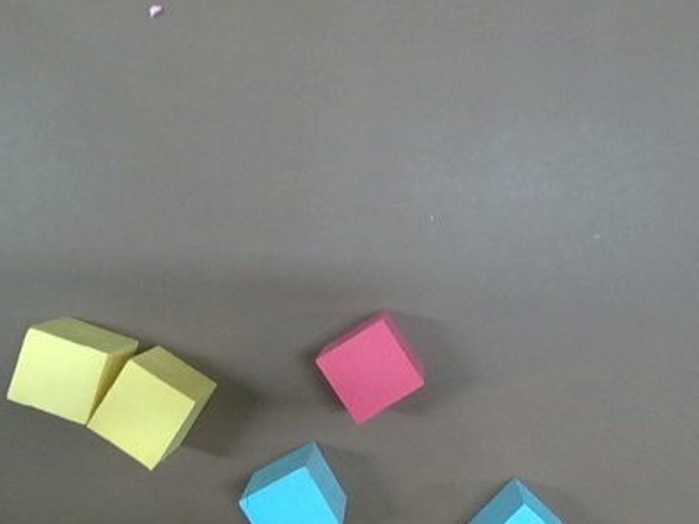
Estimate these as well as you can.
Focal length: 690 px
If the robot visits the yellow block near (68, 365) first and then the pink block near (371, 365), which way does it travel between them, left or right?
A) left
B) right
B

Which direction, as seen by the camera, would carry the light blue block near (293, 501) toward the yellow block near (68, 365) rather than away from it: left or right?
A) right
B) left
B

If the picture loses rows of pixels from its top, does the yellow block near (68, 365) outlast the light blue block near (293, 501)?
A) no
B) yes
A

